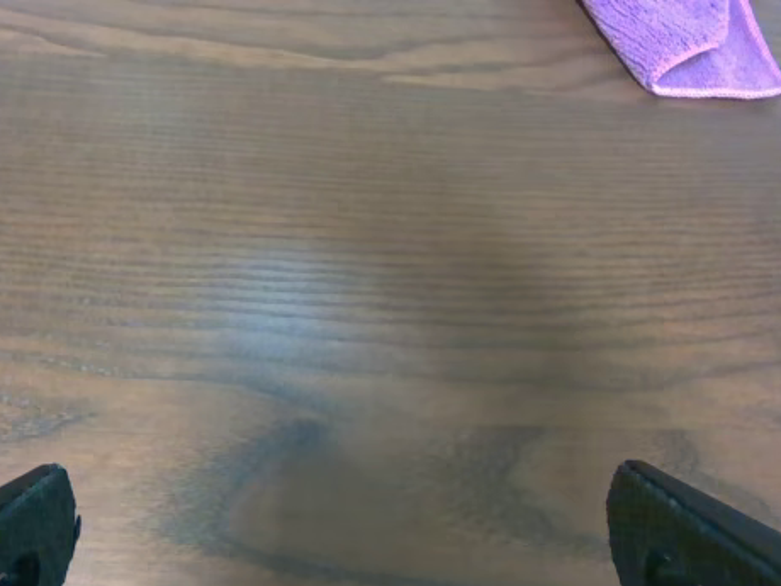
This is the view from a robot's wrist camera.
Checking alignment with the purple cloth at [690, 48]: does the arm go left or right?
Right
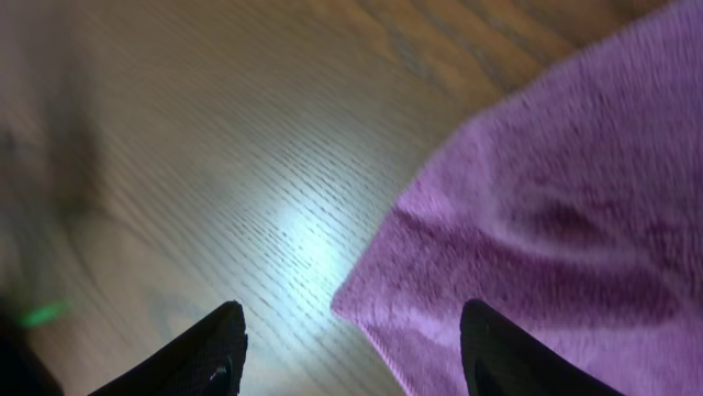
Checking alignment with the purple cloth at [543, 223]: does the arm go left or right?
Right
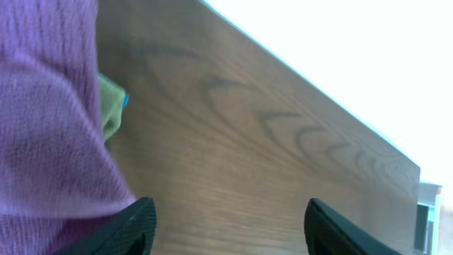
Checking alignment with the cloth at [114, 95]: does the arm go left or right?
Left
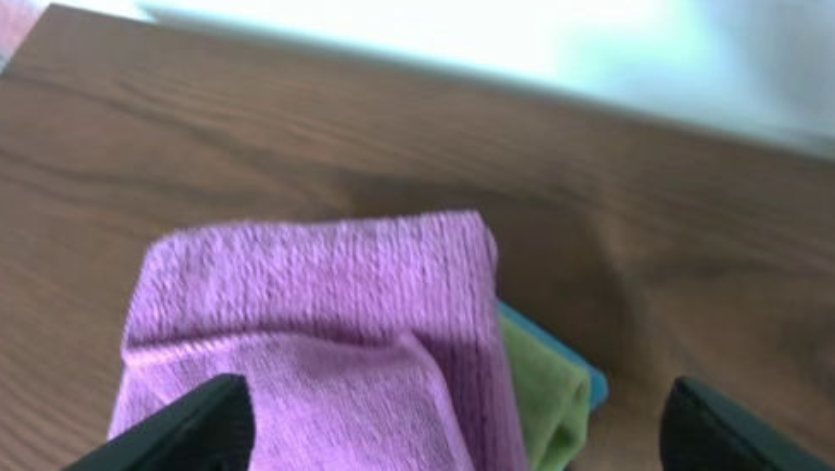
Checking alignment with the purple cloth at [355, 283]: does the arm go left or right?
Left
